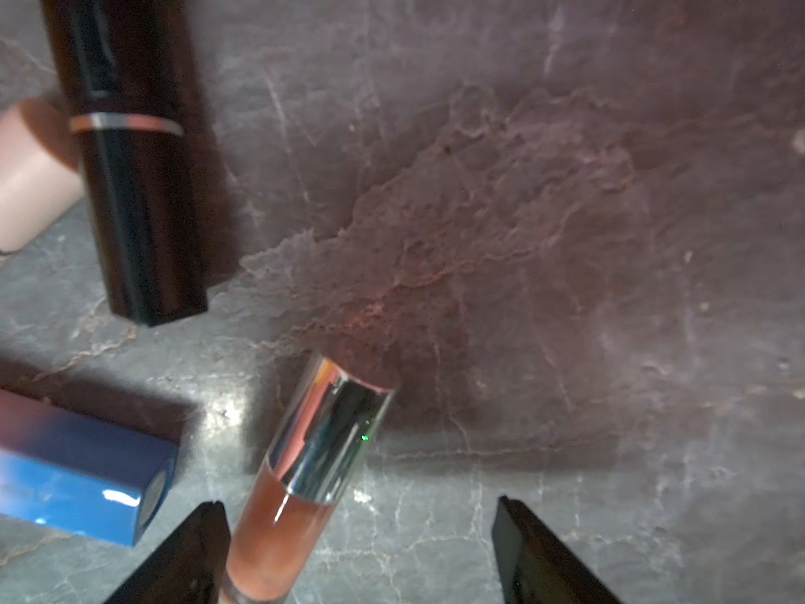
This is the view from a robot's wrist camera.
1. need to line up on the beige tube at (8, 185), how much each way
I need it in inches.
left: 2.8; up: 3.0
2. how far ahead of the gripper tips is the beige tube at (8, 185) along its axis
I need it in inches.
0.6
